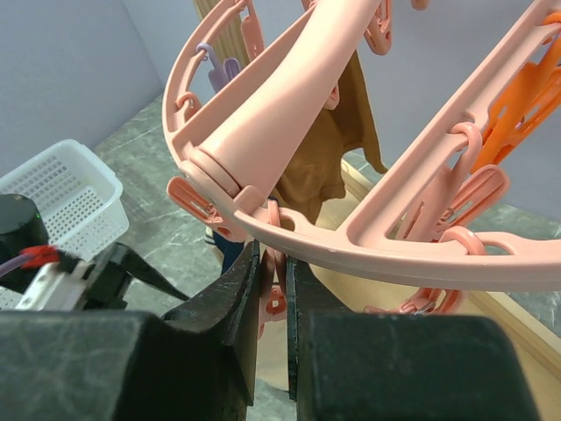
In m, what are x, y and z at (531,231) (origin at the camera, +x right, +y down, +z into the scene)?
(0.370, 0.034, 0.516)

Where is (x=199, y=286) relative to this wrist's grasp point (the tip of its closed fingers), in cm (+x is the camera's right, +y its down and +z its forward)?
(-13.8, 10.8, 41.1)

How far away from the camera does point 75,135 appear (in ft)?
2.690

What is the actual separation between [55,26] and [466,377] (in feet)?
3.059

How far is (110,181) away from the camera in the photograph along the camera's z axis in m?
0.598

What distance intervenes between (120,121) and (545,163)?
91.9 centimetres

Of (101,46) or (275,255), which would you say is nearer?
(275,255)

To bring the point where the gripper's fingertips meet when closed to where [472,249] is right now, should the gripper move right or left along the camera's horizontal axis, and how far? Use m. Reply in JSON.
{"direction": "right", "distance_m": 0.055}

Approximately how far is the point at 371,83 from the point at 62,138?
707 millimetres

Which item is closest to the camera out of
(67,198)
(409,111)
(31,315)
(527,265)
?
(31,315)

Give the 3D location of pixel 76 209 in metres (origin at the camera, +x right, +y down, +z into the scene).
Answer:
(-0.443, 0.001, 0.718)

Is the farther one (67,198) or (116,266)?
(67,198)

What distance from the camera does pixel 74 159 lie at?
704 mm

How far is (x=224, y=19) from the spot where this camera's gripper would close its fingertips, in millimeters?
174

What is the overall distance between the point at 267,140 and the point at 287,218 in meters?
0.030

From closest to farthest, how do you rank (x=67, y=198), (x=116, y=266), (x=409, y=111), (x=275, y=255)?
1. (x=275, y=255)
2. (x=116, y=266)
3. (x=409, y=111)
4. (x=67, y=198)

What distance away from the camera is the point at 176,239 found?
0.627 metres

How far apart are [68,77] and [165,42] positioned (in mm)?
229

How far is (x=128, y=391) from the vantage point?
0.035m

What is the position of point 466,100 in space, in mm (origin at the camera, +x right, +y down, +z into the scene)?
(61, -37, 117)

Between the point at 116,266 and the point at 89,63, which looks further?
the point at 89,63

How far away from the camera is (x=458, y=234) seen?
0.314ft

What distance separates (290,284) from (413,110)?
0.510m

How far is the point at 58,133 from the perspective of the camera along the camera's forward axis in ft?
2.578

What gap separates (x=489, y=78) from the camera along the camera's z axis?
0.121m

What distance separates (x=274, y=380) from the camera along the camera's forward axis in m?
0.445

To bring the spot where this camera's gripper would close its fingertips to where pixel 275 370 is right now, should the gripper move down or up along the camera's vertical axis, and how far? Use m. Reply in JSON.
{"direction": "down", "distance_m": 0.193}
